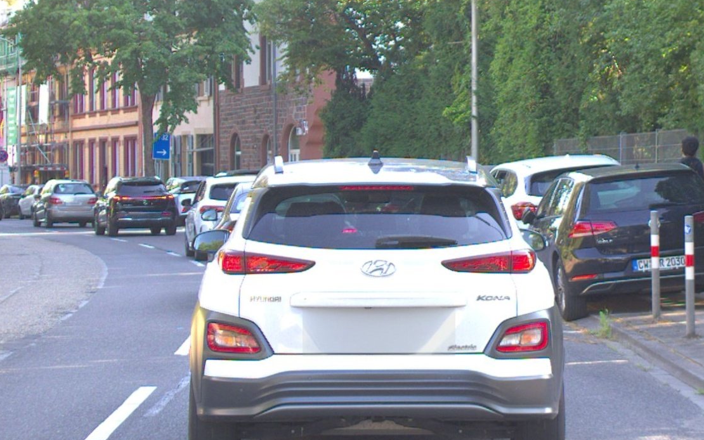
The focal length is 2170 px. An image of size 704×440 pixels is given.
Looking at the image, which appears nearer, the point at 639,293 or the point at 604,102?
the point at 639,293

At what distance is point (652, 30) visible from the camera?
32.5 metres

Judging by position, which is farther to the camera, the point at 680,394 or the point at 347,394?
the point at 680,394

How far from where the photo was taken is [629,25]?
113ft

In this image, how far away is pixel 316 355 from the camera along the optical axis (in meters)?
9.69

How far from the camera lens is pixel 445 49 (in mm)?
56260

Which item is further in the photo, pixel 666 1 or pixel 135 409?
pixel 666 1

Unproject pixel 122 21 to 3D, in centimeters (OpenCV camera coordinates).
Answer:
(-748, -643, 7079)

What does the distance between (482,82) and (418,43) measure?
1338 centimetres

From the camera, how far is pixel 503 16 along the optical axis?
46797mm

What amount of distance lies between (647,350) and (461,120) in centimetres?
3283

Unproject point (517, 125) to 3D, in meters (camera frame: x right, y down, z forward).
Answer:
(3.41, -1.92, 44.53)

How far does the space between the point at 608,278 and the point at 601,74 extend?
55.5 ft

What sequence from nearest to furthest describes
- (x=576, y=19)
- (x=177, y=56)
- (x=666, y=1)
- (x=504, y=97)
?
1. (x=666, y=1)
2. (x=576, y=19)
3. (x=504, y=97)
4. (x=177, y=56)

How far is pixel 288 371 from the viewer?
31.7 feet

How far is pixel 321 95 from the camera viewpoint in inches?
2895

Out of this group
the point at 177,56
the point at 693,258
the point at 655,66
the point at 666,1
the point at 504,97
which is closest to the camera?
the point at 693,258

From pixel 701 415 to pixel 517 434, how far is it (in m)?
4.11

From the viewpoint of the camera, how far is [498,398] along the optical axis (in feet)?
31.7

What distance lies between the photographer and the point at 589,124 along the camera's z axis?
3907cm

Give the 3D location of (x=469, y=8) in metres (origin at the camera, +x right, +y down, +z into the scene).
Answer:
(2.78, -4.98, 51.48)

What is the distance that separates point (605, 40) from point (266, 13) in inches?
1523

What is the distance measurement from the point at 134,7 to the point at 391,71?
40.2ft
